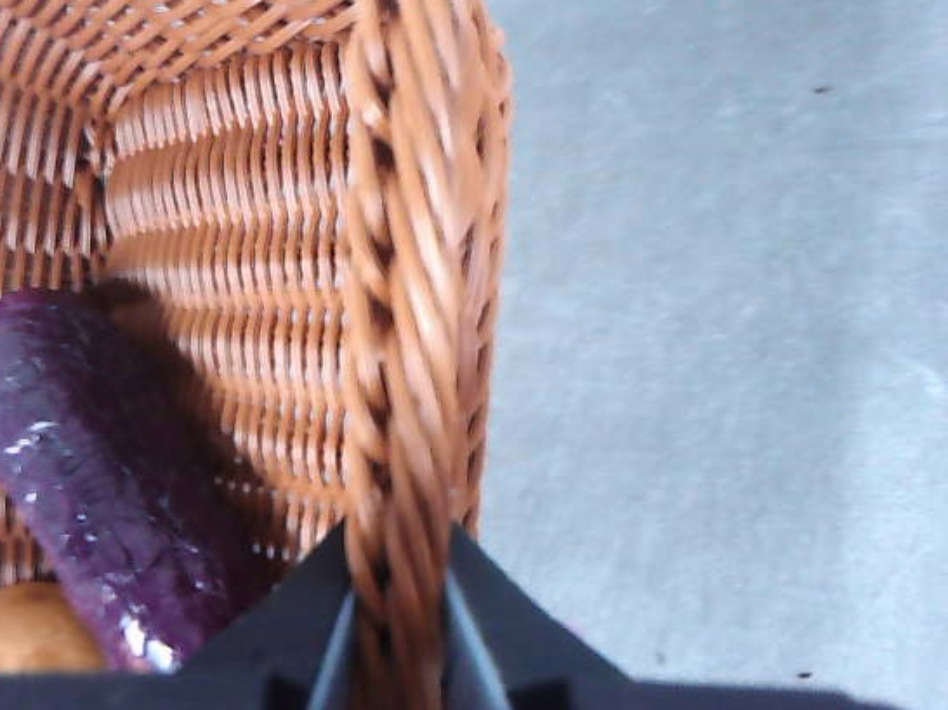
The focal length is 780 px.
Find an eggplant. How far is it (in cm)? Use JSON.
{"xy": [92, 452], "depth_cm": 17.6}
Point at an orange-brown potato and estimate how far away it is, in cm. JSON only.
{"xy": [19, 629], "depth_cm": 17.5}
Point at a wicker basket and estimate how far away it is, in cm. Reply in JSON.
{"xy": [259, 148], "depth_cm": 19.4}
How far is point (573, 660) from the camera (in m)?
0.085
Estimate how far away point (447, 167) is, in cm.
9.7
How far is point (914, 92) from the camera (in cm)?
32.9
